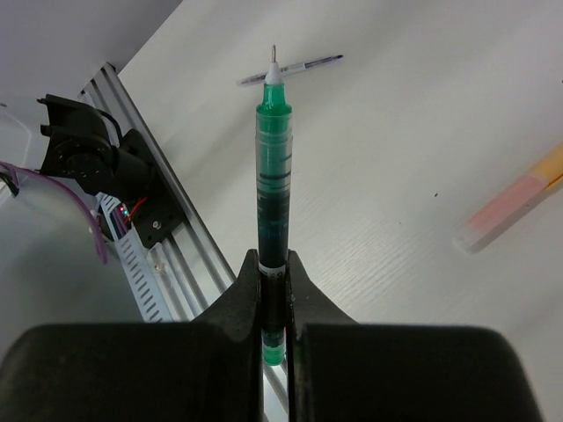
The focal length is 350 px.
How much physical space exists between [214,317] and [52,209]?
0.64 metres

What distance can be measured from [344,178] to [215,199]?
6.42 inches

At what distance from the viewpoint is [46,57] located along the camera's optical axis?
1.944 ft

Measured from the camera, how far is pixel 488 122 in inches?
11.93

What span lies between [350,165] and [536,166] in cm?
15.5

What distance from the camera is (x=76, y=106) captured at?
1.226 feet

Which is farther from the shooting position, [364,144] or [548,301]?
[364,144]

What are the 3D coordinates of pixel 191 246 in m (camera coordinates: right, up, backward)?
(-0.109, -0.043, -0.422)

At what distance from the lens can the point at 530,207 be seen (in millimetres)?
271

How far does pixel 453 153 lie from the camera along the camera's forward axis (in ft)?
1.01

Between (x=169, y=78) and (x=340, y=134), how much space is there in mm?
321

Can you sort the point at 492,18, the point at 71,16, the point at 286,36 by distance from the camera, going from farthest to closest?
the point at 71,16 > the point at 286,36 > the point at 492,18

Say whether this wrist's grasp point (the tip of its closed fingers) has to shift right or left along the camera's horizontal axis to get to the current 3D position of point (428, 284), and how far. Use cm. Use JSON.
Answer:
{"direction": "right", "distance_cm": 12.8}

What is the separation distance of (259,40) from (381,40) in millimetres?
173

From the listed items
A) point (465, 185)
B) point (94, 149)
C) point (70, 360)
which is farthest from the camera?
point (94, 149)

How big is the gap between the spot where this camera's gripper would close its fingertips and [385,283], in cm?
18.9

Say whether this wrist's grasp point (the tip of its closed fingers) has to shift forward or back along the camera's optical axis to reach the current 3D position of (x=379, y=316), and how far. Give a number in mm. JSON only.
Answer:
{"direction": "forward", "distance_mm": 151}

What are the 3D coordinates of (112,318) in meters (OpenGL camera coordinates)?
(-0.222, -0.141, -0.451)

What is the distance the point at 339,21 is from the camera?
0.41 metres

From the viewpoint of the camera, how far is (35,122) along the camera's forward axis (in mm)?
342

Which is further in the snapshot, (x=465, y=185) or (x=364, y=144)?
(x=364, y=144)

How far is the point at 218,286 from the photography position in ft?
1.27

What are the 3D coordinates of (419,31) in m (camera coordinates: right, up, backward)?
(0.147, 0.191, -0.360)

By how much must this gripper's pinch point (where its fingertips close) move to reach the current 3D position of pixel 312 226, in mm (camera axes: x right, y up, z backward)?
(36, 6, -205)

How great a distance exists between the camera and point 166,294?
42.0 centimetres

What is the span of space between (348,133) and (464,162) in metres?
0.12
